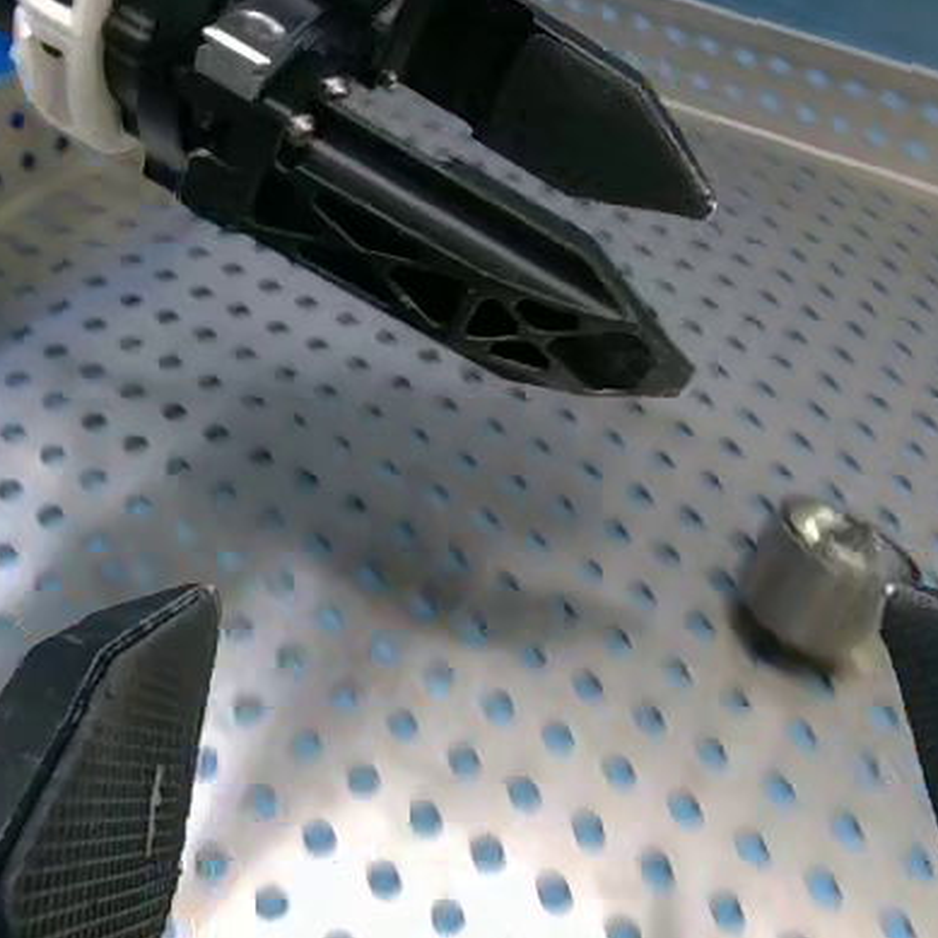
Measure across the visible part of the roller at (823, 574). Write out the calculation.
Physical span ≈ 3.8 cm
Endpoints: (763, 648), (867, 521)
Apparent span = √((867 − 763)² + (648 − 521)²) = 164 px
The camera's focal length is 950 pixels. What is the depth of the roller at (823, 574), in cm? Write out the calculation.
Distance = focal length × physical span / apparent span = 950 × 3.8 / 164 = 22.0 cm
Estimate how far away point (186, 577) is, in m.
0.227
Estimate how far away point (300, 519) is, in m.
0.239
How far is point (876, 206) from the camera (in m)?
0.358
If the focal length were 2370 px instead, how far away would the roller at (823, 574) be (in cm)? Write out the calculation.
Distance = focal length × physical span / apparent span = 2370 × 3.8 / 164 = 54.9 cm
